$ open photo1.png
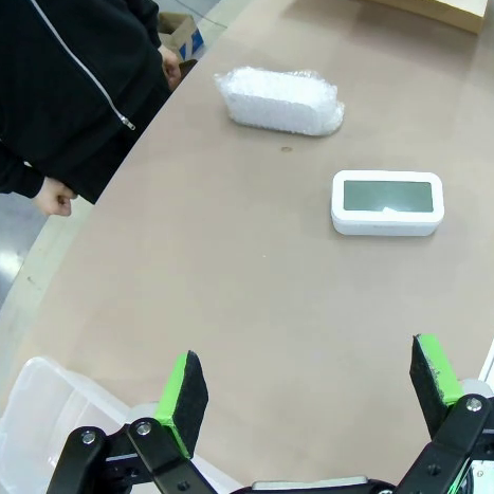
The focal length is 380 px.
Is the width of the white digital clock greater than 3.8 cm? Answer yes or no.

yes

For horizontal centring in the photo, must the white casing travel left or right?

left

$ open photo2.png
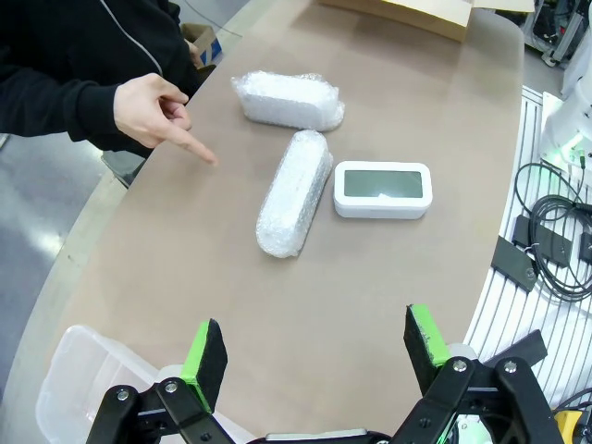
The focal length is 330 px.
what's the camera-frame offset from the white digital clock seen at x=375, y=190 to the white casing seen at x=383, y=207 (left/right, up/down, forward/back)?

1.0 cm to the right, 2.4 cm down, 0.6 cm back

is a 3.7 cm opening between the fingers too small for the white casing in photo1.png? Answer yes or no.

yes

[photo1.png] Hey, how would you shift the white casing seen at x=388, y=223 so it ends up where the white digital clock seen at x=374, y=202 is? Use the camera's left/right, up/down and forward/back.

1.5 cm to the left, 2.5 cm up, 0.6 cm forward

